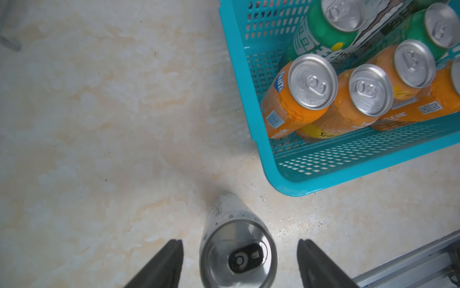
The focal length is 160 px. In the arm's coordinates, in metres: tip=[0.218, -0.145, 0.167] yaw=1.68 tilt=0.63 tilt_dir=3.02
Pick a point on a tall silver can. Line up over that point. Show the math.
Tall silver can: at (237, 256)
Where the gripper would land: (231, 232)
Offset right in the image: about 0.003 m
Offset up in the image: about -0.014 m
Image right, in the arm's axes = (cos(yaw), sin(yaw)) = (cos(1.68), sin(1.68)) = (-0.109, 0.994)
Image up, in the arm's axes = (-sin(yaw), cos(yaw)) = (-0.994, -0.109)
Move = offset right * image right + offset up * image up = 0.003 * (-0.109, 0.994) + (-0.014) * (-0.994, -0.109) = (0.014, 0.005) m
Target = tip + move = (0.218, -0.145) + (0.014, 0.005) = (0.232, -0.140) m
Distance to move = sqrt(0.014^2 + 0.005^2) = 0.015 m
Lined up before moving (within 0.02 m)? 0.015 < 0.02, so yes
